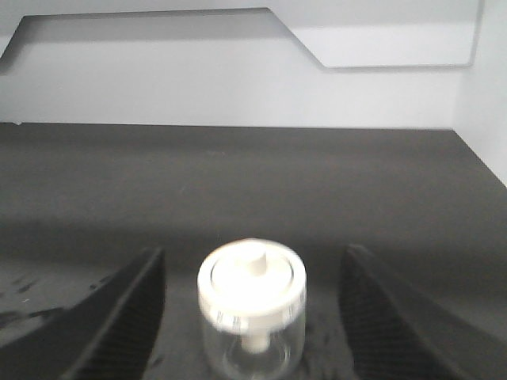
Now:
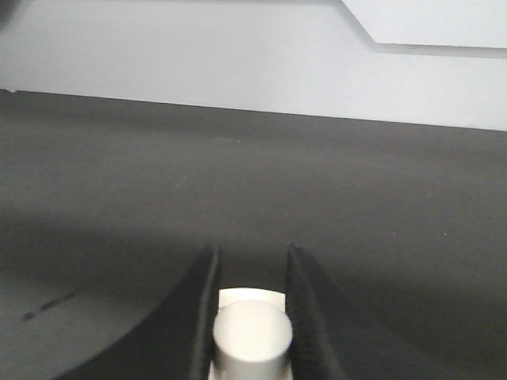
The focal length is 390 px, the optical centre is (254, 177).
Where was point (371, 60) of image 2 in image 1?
[324, 80]
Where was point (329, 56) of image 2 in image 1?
[290, 79]
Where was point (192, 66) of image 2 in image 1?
[177, 92]
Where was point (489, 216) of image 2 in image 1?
[412, 195]
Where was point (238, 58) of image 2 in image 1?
[215, 84]
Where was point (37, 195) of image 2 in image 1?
[72, 207]
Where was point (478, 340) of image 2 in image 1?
[395, 272]
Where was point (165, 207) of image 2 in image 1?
[173, 208]
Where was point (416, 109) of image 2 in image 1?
[363, 117]
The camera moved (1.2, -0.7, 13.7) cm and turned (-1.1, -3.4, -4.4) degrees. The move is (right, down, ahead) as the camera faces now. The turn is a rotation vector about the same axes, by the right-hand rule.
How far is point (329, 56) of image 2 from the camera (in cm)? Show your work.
Same point in image 1: (290, 79)
Lens distortion: small
With the camera's turn undone = (290, 79) rotated by (1.1, 3.4, 4.4) degrees = (322, 74)
Disparity in y = 74 − 56 = 18 px
Pixels from centre = 74 − 177 = -103 px
Depth = (focal length × move down − pixels from centre × move ahead) ÷ disparity = (390 × (-0.7) − (-103) × 13.7) ÷ 18 = (-273 − (-1411.1)) ÷ 18 = 1138.1 ÷ 18 = 63.2 cm
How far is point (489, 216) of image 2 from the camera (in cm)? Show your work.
Same point in image 1: (412, 195)
Lens distortion: small
With the camera's turn undone = (412, 195) rotated by (1.1, 3.4, 4.4) degrees = (438, 201)
Disparity in x = 438 − 489 = -51 px
Pixels from centre = 438 − 254 = 184 px
Depth = (focal length × move right − pixels from centre × move ahead) ÷ disparity = (390 × 1.2 − 184 × 13.7) ÷ (-51) = (468 − 2520.8) ÷ (-51) = -2052.8 ÷ (-51) = 40.3 cm
